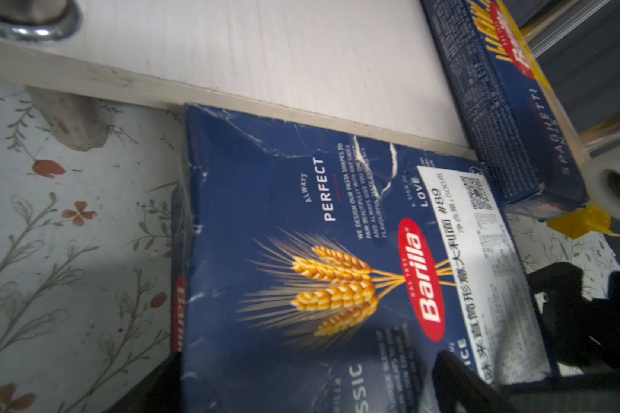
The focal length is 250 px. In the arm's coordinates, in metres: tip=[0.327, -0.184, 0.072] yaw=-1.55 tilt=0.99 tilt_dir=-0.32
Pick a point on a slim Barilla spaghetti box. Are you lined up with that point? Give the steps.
Slim Barilla spaghetti box: at (356, 265)
Where the gripper would land if it went straight down: (308, 367)
Offset right in the picture: about 0.014 m
Offset up in the picture: about 0.034 m
Picture right, in the arm's axes = (cos(yaw), sin(yaw)) = (cos(-1.55), sin(-1.55)) = (0.021, -1.000)
Picture up, in the arm's axes = (-sin(yaw), cos(yaw)) = (1.000, 0.021)
Move = offset right * picture right + offset up * picture up = 0.014 * (0.021, -1.000) + 0.034 * (1.000, 0.021) = (0.034, -0.013) m
Goal = tip + move = (0.327, -0.184) + (0.034, -0.013) = (0.361, -0.197) m
Distance to move = sqrt(0.034^2 + (-0.013)^2) = 0.036 m
Lined up (within 0.02 m)? 0.036 >= 0.02, so no
